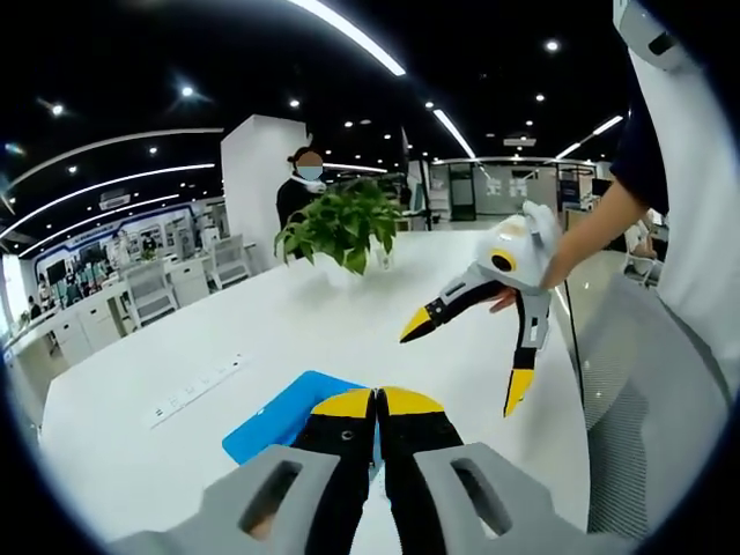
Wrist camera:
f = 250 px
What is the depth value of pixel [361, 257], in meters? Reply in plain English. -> The depth of pixel [361, 257] is 0.679 m.
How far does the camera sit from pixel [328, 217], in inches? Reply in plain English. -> From where the picture was taken, pixel [328, 217] is about 27.0 in away.
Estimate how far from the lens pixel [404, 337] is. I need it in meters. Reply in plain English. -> Pixel [404, 337] sits 0.276 m from the camera.
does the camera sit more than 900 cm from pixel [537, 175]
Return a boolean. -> False
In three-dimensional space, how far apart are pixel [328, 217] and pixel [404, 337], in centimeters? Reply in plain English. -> Straight-line distance, pixel [328, 217] to pixel [404, 337]: 50.4 cm.
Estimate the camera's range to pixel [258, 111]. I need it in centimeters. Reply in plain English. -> From the viewpoint of this photo, pixel [258, 111] is 269.4 cm away.
